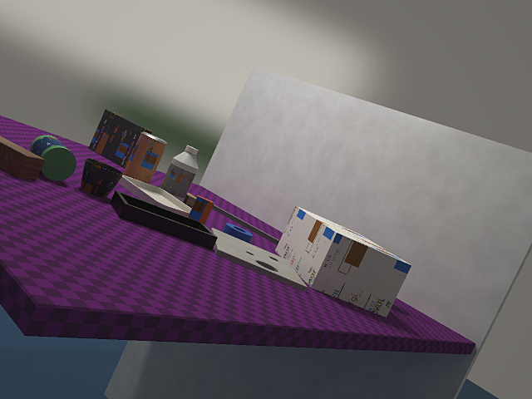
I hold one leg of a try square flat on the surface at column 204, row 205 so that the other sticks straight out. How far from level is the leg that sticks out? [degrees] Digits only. 0
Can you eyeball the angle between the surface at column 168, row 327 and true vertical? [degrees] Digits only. 0
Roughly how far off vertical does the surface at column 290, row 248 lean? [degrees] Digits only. 0
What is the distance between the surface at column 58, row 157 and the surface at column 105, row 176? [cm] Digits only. 8.2
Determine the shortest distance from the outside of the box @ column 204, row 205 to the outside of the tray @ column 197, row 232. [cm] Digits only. 6.1
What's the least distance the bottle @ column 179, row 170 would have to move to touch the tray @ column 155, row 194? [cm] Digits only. 1.3
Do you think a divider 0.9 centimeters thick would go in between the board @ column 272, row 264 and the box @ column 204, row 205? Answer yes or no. yes
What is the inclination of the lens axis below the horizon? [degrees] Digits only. 4
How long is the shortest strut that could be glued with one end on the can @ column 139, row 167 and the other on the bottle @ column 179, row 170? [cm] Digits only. 2.7
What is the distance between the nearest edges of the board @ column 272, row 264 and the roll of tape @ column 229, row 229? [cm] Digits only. 4.0
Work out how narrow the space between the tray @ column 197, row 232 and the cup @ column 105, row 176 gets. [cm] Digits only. 1.5
